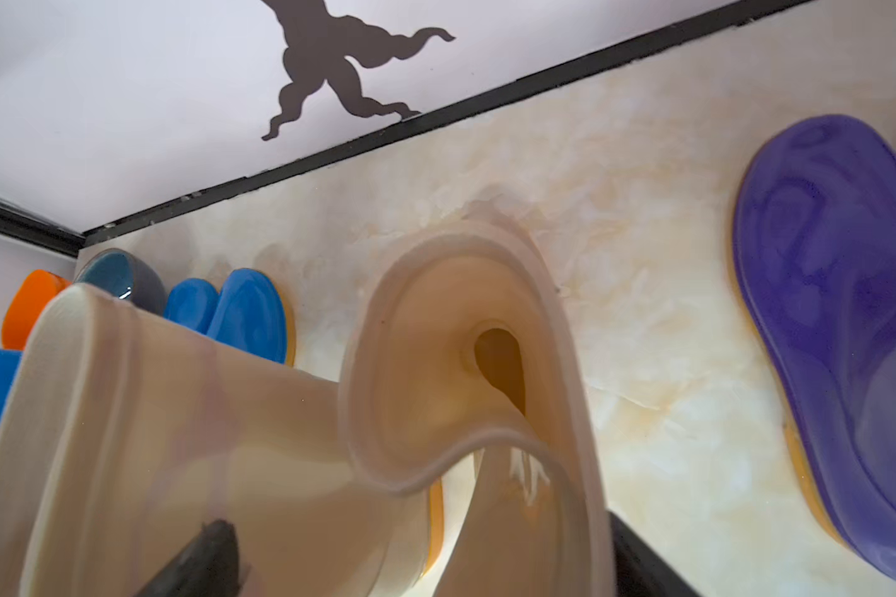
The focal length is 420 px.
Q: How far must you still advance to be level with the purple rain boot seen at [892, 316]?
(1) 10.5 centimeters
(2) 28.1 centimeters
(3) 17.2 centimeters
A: 1
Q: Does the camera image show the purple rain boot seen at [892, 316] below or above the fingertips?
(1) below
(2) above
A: 2
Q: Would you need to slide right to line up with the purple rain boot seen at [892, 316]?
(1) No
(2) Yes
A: 2
